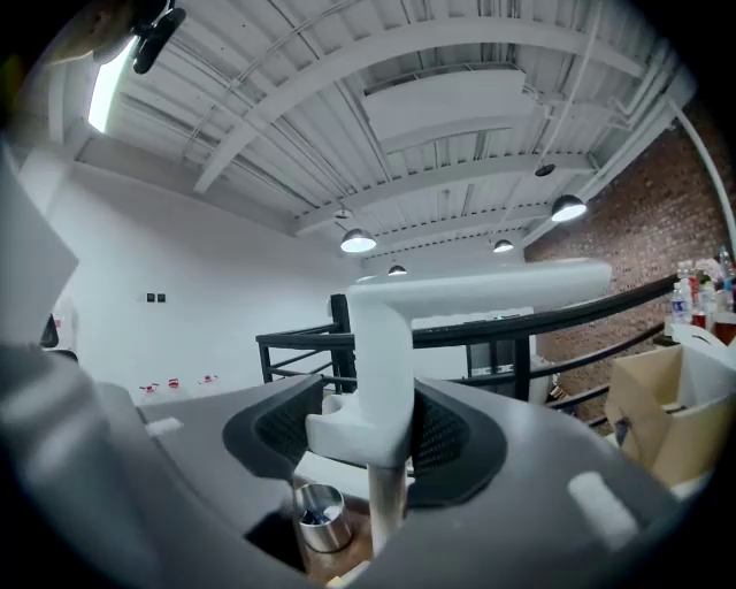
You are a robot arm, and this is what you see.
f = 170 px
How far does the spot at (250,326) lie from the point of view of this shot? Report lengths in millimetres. 2255 mm
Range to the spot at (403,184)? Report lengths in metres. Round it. 2.38 m
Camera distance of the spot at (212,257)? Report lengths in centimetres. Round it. 182 cm
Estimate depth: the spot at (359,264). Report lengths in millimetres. 5919 mm
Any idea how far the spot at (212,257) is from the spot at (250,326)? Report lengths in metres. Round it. 1.10 m
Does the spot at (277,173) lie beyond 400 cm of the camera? No
